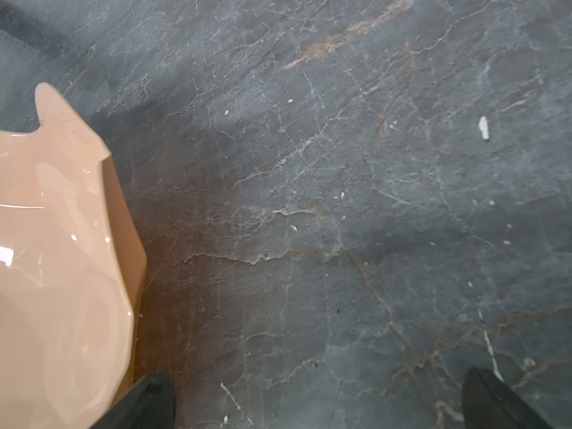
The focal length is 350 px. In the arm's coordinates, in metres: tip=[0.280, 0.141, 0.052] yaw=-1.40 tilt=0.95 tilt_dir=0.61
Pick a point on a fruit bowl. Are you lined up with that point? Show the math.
Fruit bowl: pixel (14, 289)
Where the gripper would land if it went straight down: (371, 370)
Gap right in the image ≈ -0.254 m
Gap up in the image ≈ 0.038 m
Image right, in the arm's axes = (cos(yaw), sin(yaw)) = (cos(-1.40), sin(-1.40)) = (0.170, -0.985)
Image up, in the arm's axes = (-sin(yaw), cos(yaw)) = (0.985, 0.170)
Move = gap right × image right + gap up × image up = -0.254 × (0.170, -0.985) + 0.038 × (0.985, 0.170) = (-0.006, 0.257) m
Target = tip + move = (0.280, 0.141) + (-0.006, 0.257) = (0.274, 0.398) m
Length of the move = √((-0.006)² + 0.257²) = 0.257 m
Lined up (within 0.02 m)? 0.257 ≥ 0.02, so no
